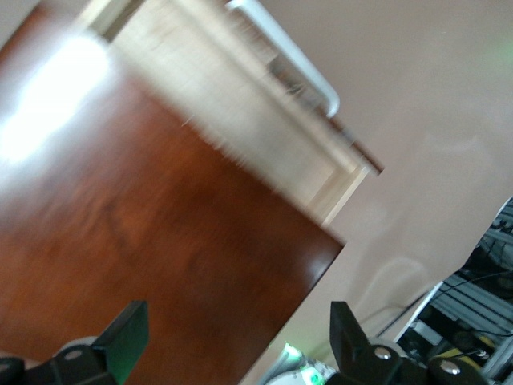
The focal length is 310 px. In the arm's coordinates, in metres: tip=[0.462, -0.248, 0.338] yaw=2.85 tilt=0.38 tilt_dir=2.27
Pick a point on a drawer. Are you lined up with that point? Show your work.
Drawer: at (240, 135)
Going straight down, the gripper lands at: (201, 224)
Error right in the image ≈ 0.068 m
Error up in the image ≈ 0.067 m
Image right, in the arm's axes = (cos(yaw), sin(yaw)) = (cos(2.85), sin(2.85)) = (-0.958, 0.287)
Image up, in the arm's axes = (-sin(yaw), cos(yaw)) = (-0.287, -0.958)
Move = error right · image right + error up · image up = 0.068 · (-0.958, 0.287) + 0.067 · (-0.287, -0.958) = (-0.084, -0.045) m
Goal = tip + move = (0.462, -0.248) + (-0.084, -0.045) = (0.378, -0.293) m
Distance to move = √((-0.084)² + (-0.045)²) = 0.095 m
Lined up (within 0.02 m)? 0.095 ≥ 0.02, so no
